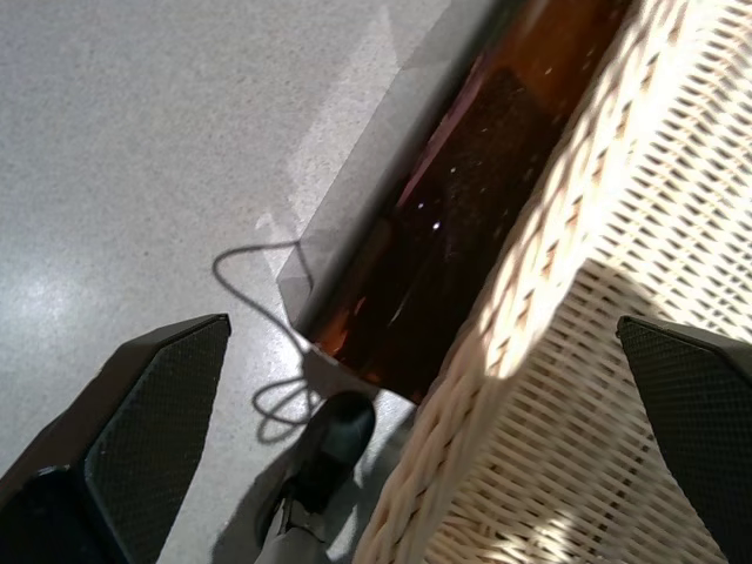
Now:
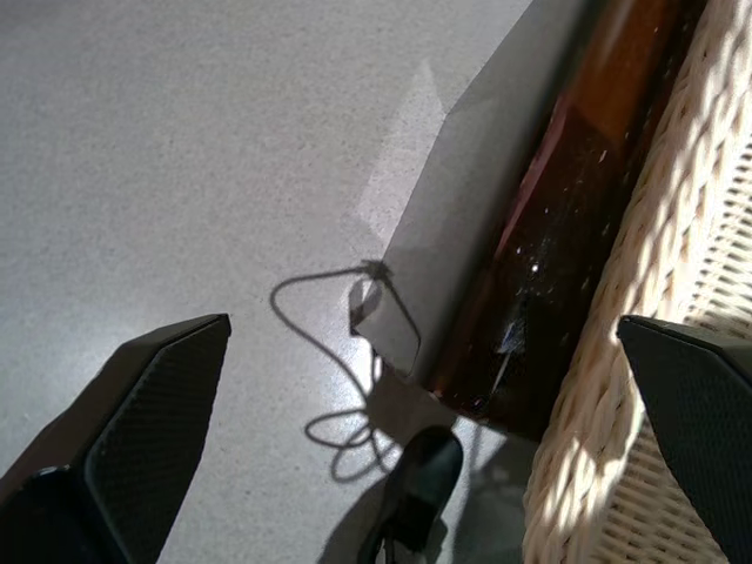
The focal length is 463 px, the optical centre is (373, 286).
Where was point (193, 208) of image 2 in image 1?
[111, 131]
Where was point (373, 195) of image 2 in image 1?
[312, 144]
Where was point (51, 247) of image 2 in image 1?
out of view
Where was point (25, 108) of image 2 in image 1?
out of view
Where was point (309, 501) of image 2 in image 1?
[212, 456]
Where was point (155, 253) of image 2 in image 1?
[63, 176]
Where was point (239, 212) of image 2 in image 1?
[163, 142]
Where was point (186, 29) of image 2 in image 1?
out of view
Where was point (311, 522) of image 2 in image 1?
[213, 478]
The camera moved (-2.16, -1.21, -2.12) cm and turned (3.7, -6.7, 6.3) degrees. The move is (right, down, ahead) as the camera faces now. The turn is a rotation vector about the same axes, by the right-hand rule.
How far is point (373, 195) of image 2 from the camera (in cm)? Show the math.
Same point in image 1: (312, 144)
Lens distortion: small
With the camera's turn undone = (312, 144) rotated by (-3.7, 6.7, -6.3) degrees = (354, 182)
Shift in x = 354 − 373 = -19 px
Pixels from centre = 354 − 373 = -19 px
Depth = (focal length × move right − pixels from centre × move ahead) / shift = (463 × (-2.16) − (-19) × (-2.12)) / (-19) = (-1000.08 − 40.28) / (-19) = -1040.36 / (-19) = 54.8 cm
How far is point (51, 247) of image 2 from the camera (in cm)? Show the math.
Same point in image 1: out of view, so can't triangulate
Depth ≈ 56.5 cm
